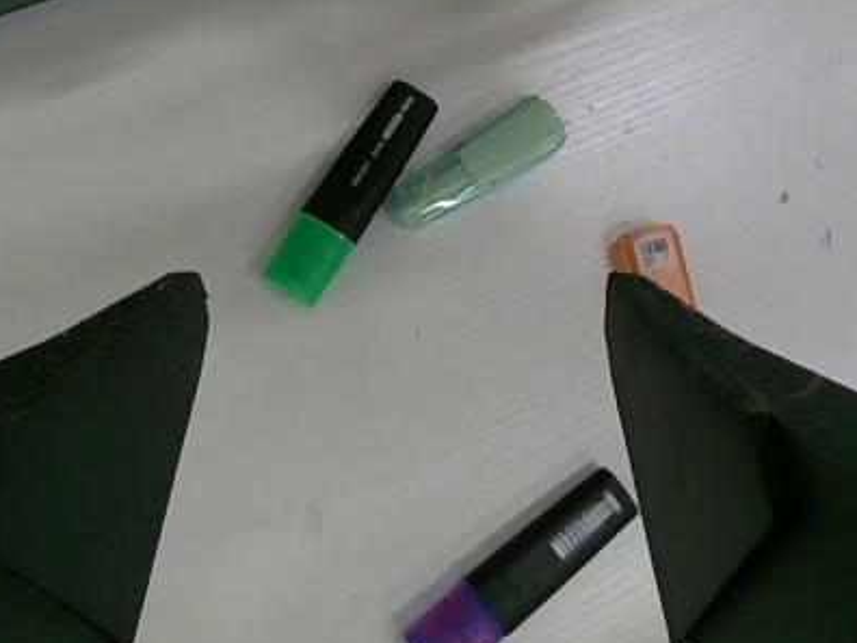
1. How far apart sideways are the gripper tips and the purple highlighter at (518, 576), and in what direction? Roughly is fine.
It comes to 0.04 meters to the right.
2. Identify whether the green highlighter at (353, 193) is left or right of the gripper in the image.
I'd say left.
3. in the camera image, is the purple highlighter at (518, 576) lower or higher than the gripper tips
In the camera image, the purple highlighter at (518, 576) appears lower than the gripper tips.
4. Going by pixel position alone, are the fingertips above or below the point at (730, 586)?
In the image, the fingertips are above the point at (730, 586).
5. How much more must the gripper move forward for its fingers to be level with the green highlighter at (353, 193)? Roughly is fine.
0.14 meters in the pointing direction.
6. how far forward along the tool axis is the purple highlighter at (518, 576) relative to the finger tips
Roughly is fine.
Looks like 0.01 meters.
